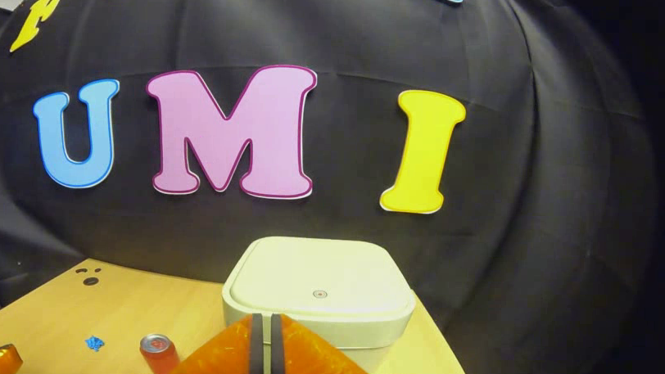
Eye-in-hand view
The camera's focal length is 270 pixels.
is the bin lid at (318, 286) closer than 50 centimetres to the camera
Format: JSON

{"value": true}

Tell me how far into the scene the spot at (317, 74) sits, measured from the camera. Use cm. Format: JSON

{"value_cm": 46.5}

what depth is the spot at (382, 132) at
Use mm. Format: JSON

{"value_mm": 515}

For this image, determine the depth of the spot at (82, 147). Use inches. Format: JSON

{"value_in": 16.1}

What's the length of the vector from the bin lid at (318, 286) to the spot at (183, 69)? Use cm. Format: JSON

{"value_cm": 50.6}

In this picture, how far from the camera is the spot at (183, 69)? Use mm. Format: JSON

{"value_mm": 420}

